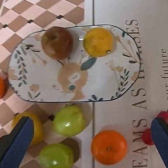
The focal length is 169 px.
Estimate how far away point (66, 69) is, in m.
0.348
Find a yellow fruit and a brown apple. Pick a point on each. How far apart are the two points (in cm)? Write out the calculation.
Yellow fruit: at (98, 42), depth ≈ 30.1 cm
Brown apple: at (57, 42), depth ≈ 30.6 cm
Offset in the image plane ≈ 7.5 cm
Depth offset = 30.6 - 30.1 = 0.5 cm
Straight-line distance = √(offset in the image plane² + depth offset²) = √(7.5² + 0.5²) = 7.5 cm
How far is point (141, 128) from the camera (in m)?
0.299
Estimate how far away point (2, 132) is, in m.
0.330
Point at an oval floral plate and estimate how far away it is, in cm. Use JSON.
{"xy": [52, 89], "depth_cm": 33.4}
